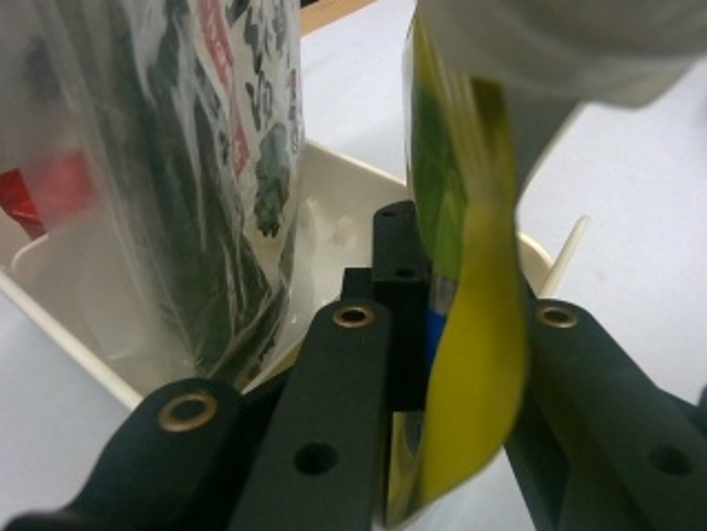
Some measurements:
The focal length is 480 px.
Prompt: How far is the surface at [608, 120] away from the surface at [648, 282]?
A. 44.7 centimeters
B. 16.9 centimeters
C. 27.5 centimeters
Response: B

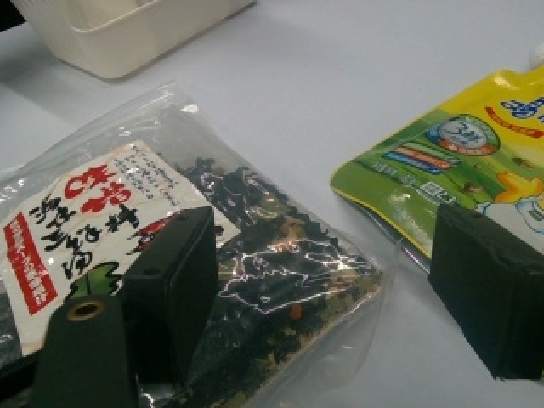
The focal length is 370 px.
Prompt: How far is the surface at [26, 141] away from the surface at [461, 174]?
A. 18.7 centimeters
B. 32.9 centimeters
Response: B

